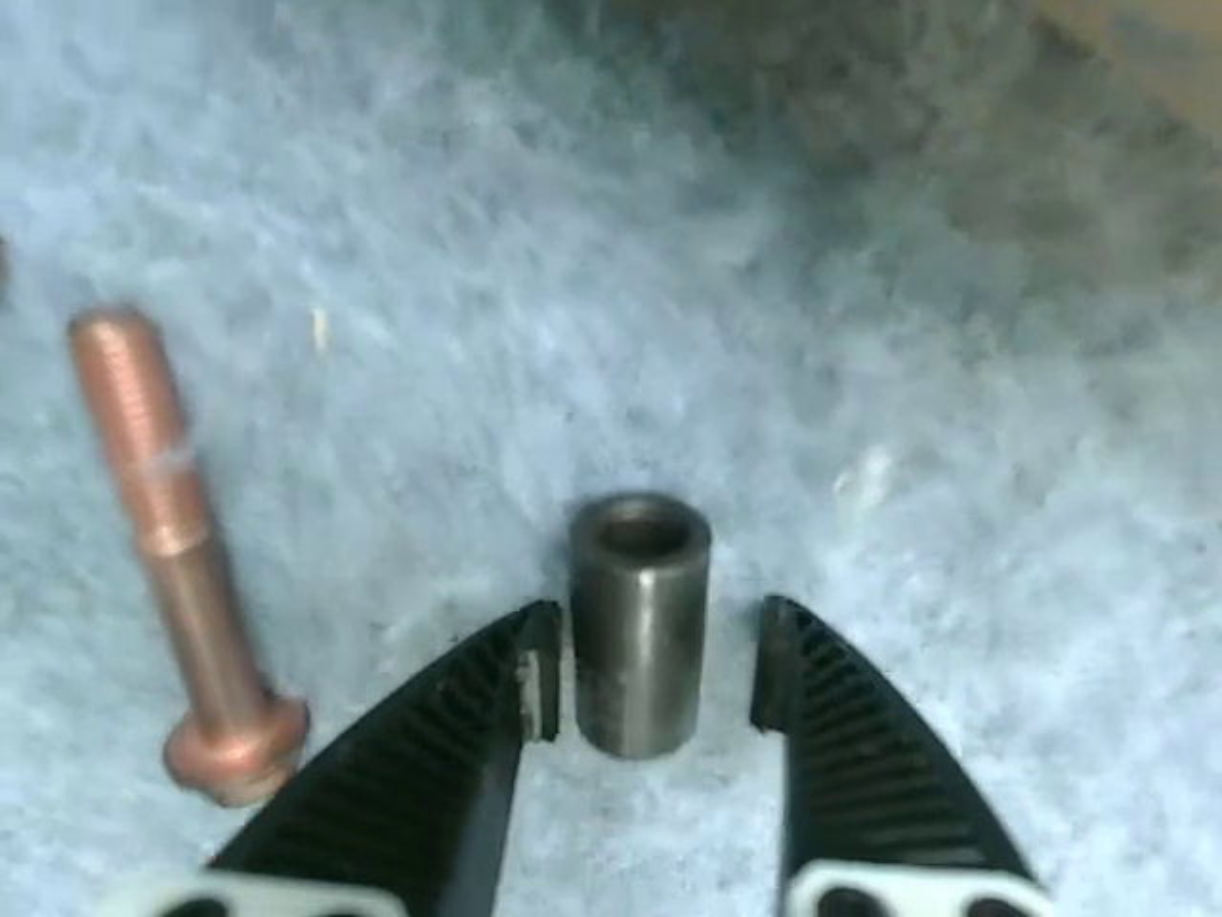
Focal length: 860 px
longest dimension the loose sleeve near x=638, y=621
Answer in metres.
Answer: 0.037 metres end to end.
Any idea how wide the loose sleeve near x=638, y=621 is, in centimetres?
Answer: Best guess: 1.7 centimetres.
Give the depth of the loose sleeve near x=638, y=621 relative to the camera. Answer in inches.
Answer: Looks like 4.1 inches.
